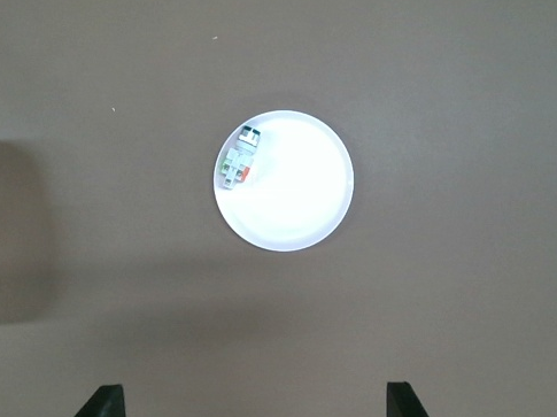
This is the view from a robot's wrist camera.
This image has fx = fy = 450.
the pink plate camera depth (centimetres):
59.9
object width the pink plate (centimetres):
18.4
